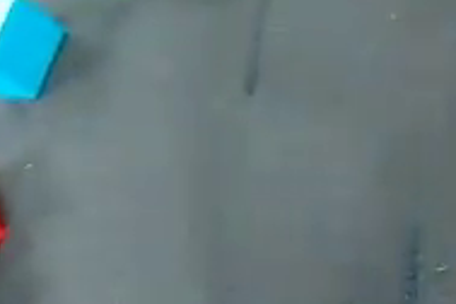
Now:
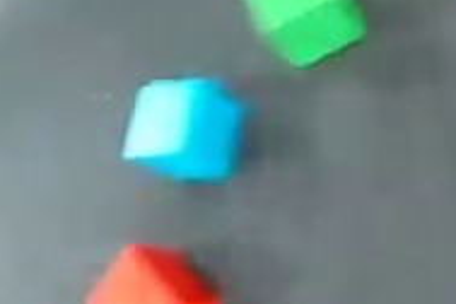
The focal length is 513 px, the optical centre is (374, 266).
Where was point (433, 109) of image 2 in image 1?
[239, 27]
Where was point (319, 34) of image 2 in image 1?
out of view
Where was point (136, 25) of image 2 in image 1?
out of view
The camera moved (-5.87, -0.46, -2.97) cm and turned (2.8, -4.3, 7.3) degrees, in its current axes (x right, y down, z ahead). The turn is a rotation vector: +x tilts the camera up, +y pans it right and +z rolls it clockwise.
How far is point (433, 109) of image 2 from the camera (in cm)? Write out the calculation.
Match in image 1: (239, 27)
Lens distortion: too large to triangulate
Depth by eye ~ 17.3 cm
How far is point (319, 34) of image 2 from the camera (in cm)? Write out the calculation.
Match in image 1: out of view, so can't triangulate
Depth by eye ~ 17.2 cm
